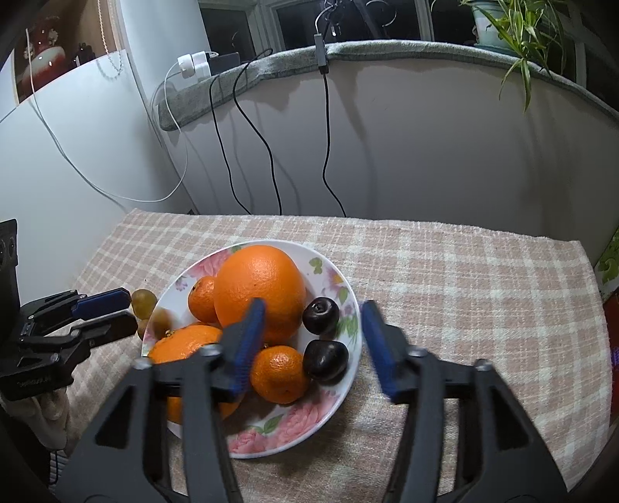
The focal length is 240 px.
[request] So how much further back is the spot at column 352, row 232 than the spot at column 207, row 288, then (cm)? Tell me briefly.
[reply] 7.8 centimetres more distance.
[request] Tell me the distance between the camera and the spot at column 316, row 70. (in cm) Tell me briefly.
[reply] Around 29.5 centimetres.
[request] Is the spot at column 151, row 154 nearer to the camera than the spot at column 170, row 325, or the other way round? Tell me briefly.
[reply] Should be the spot at column 170, row 325.
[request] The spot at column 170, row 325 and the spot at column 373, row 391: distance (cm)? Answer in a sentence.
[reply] I get 17.3 centimetres.
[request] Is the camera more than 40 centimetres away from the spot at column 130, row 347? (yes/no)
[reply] no
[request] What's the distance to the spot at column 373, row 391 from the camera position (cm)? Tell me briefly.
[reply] Around 13.6 centimetres.
